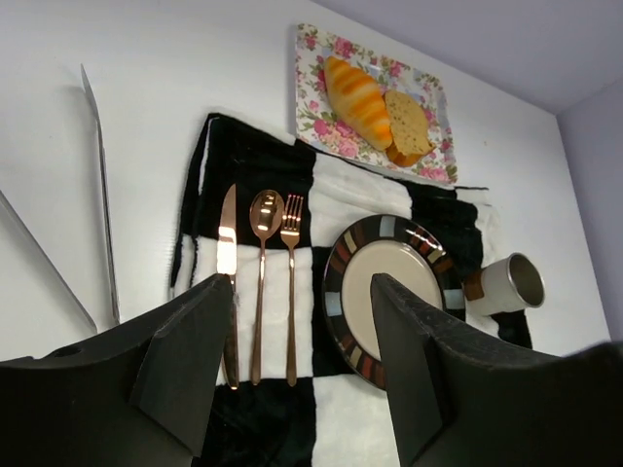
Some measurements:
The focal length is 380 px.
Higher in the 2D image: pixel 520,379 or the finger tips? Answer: In the 2D image, the finger tips appear higher than pixel 520,379.
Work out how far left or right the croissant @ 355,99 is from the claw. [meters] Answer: Roughly 0.064 meters to the right for the croissant @ 355,99.
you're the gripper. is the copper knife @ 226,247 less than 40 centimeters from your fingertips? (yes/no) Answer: yes
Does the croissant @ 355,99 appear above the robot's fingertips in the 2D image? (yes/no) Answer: Yes.
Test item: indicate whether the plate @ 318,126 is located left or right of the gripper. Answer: Right for the plate @ 318,126.
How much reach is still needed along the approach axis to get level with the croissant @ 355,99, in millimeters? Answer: Around 396 millimeters to go.
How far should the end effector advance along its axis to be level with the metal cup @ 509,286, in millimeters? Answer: 179 millimeters more.
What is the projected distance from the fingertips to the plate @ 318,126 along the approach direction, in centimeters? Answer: It's 37.0 centimeters.
